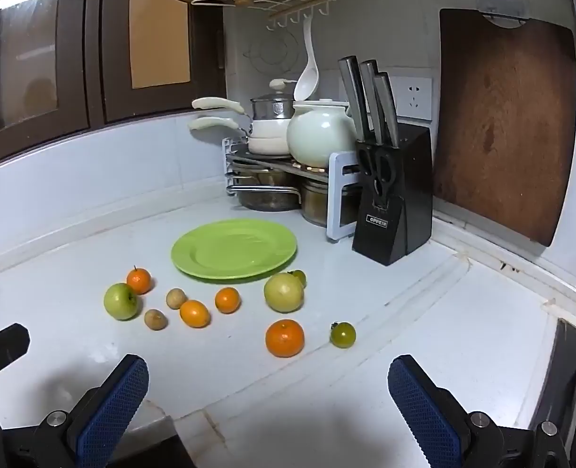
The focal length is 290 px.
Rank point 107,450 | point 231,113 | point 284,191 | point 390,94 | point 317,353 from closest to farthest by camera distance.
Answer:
point 107,450
point 317,353
point 390,94
point 284,191
point 231,113

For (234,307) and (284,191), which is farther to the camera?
(284,191)

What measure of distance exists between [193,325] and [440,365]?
0.299 meters

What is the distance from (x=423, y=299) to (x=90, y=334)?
47.5cm

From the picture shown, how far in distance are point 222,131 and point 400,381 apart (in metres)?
0.781

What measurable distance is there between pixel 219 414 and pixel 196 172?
655mm

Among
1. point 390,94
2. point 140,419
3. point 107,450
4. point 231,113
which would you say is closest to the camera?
point 107,450

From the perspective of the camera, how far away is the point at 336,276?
0.444 meters

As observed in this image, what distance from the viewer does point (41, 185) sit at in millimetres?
498

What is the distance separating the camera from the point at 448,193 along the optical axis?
49.9 cm

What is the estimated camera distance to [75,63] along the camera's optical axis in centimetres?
49.4

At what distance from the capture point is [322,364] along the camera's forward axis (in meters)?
0.287

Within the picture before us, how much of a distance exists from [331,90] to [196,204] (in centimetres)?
46.9

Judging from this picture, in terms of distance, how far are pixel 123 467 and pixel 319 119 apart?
1.864 ft

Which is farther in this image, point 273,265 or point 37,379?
point 273,265

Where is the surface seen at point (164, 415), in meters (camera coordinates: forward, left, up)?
(0.219, 0.116, -0.170)

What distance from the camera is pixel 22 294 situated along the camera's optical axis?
14.80 inches

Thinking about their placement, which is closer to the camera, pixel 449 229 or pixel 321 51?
pixel 449 229

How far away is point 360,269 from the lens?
0.464 m

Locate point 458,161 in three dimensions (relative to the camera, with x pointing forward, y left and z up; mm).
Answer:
(461, -315, 142)

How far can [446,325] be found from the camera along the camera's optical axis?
1.098 feet

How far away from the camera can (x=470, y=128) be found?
0.422 meters

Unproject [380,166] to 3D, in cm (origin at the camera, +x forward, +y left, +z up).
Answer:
(40.7, -13.7, 10.2)
